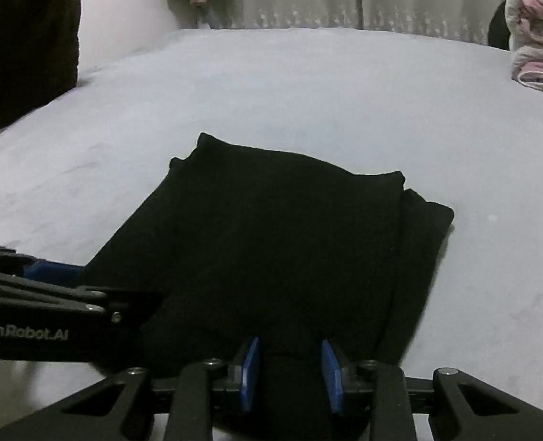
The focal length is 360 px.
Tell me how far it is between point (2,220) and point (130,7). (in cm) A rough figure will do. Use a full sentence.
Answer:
A straight line from point (2,220) to point (130,7) would be 226 cm long.
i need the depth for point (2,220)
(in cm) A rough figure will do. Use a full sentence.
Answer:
The camera sees point (2,220) at a depth of 32 cm.
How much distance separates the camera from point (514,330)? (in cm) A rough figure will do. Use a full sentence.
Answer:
Point (514,330) lies at roughly 15 cm from the camera.
